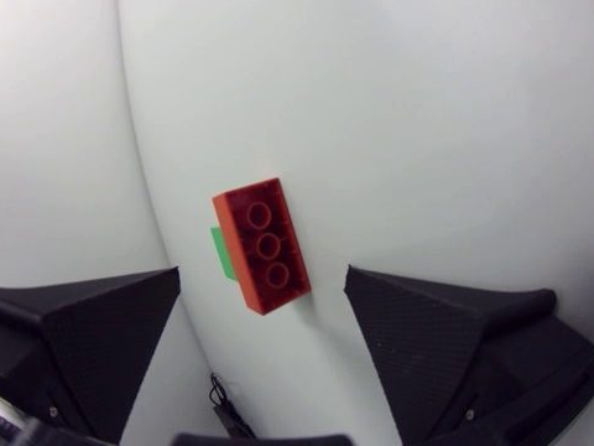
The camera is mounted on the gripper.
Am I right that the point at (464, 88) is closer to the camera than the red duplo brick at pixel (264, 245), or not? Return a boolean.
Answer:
true
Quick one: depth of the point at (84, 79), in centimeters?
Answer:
46.8cm
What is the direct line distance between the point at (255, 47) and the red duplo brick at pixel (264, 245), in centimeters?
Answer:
10.2cm
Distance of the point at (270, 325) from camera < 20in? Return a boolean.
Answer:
true
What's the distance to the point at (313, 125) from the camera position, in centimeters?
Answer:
11.2cm
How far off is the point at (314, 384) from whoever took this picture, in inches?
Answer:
7.5in
